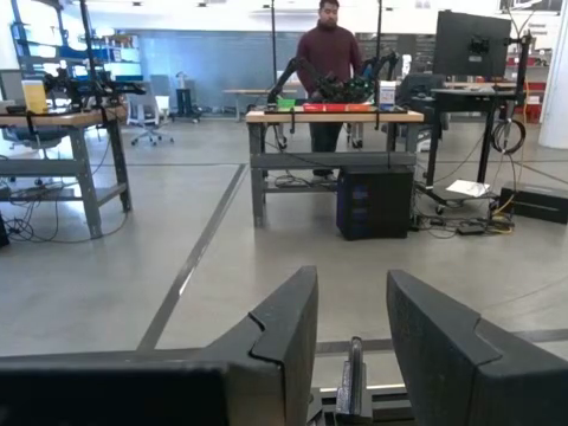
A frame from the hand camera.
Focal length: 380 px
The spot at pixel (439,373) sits 0.07 metres from the camera.
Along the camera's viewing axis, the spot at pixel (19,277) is 2.01 metres out.
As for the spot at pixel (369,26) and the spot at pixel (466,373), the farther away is the spot at pixel (369,26).
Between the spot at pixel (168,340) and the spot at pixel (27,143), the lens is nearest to the spot at pixel (168,340).
